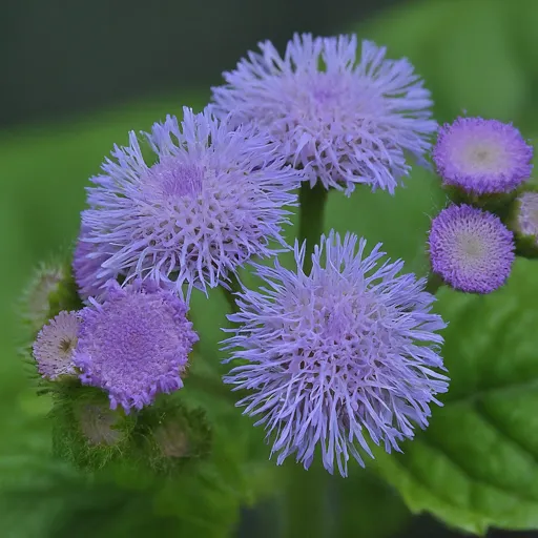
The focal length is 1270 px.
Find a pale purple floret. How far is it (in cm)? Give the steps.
Location: (337, 354)
Edge pixels: (323, 463), (352, 234)
Size in pixels = √((352 − 323)² + (463 − 234)²) = 231 px
True size ≈ 1.2 cm
Distance from the camera = focal length × true size / size in pixels = 1270 × 1.2 / 231 = 6.6 cm
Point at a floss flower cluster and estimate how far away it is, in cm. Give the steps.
Location: (238, 215)
Edge pixels: (61, 392), (498, 123)
Size in pixels = √((498 − 61)² + (392 − 123)²) = 513 px
True size ≈ 2.7 cm
Distance from the camera = focal length × true size / size in pixels = 1270 × 2.7 / 513 = 6.7 cm
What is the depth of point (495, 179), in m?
0.070
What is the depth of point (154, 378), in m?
0.063
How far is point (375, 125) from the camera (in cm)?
7.4
